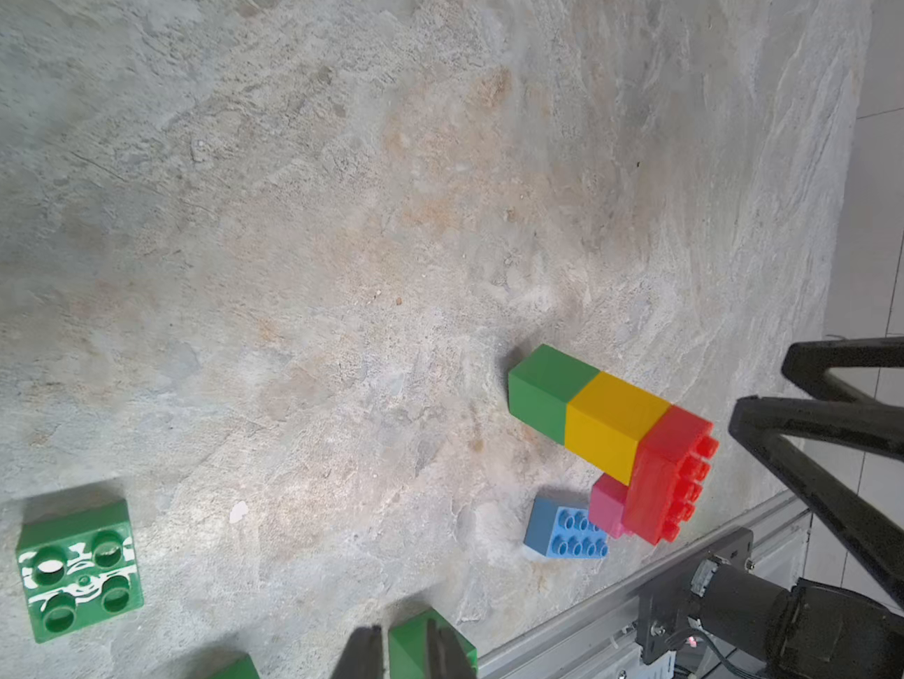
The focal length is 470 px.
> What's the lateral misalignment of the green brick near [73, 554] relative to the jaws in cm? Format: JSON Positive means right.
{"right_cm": -10.9}
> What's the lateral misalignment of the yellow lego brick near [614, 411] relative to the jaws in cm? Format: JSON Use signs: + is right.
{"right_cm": 10.6}
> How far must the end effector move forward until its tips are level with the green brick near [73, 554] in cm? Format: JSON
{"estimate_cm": 5.1}
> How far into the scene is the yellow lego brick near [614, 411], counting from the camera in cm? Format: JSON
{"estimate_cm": 23.8}
